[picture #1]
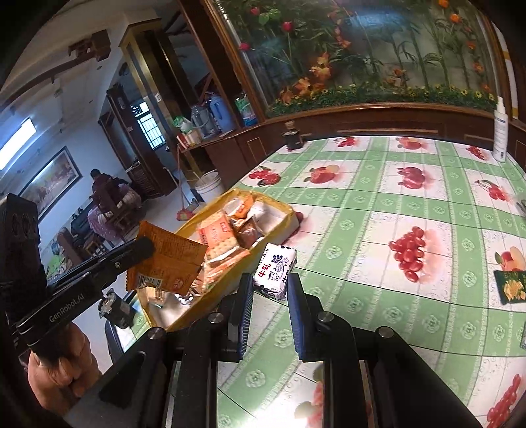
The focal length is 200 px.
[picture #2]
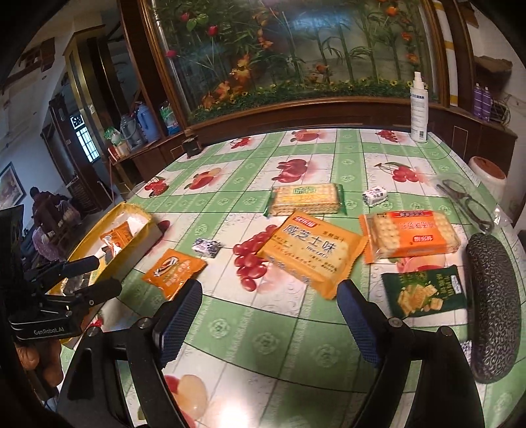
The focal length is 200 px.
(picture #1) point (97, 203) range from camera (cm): 221.2
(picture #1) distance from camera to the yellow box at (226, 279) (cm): 26.8
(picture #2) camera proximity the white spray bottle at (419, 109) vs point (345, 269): point (345, 269)
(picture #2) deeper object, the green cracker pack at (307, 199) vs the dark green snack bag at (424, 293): green cracker pack
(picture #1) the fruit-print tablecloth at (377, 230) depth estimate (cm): 26.9
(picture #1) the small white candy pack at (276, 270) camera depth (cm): 12.0
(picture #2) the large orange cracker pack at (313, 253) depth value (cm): 19.1
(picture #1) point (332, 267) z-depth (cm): 25.5
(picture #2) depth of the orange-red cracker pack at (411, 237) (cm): 16.8
